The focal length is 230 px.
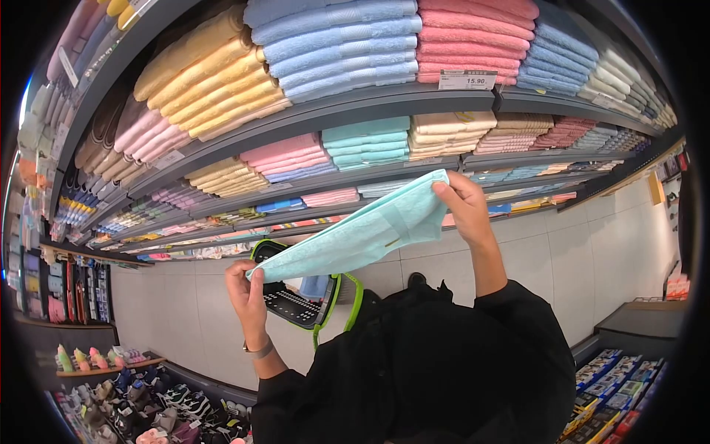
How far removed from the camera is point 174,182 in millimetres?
461

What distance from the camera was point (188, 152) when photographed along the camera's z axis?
0.362 meters

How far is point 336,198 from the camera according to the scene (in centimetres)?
80.4

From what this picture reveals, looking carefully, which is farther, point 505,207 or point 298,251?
point 505,207

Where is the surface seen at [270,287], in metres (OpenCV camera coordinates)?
(-0.515, 0.448, 1.408)

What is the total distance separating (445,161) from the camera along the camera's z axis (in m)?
0.536

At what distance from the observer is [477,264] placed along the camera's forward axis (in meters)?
0.315

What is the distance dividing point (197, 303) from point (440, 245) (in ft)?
6.469

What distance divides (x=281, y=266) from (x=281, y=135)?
0.240m

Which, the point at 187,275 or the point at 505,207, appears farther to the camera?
the point at 187,275

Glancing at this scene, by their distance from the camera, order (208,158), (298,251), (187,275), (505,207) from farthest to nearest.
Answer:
(187,275)
(505,207)
(208,158)
(298,251)

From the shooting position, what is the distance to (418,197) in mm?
289

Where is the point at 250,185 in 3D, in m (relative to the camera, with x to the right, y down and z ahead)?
(-0.264, -0.097, 0.578)

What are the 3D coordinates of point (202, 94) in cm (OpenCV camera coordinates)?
(-21.2, -18.4, 24.4)

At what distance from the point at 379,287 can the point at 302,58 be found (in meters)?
1.385

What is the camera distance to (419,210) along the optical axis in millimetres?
312

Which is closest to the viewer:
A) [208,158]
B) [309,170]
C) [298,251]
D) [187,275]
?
[298,251]

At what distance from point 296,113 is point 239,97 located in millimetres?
98

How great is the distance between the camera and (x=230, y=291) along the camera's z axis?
0.310 m

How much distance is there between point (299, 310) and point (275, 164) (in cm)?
93.5

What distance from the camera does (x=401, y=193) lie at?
0.292m

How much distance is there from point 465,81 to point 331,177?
1.398 feet

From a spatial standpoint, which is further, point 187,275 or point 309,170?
point 187,275
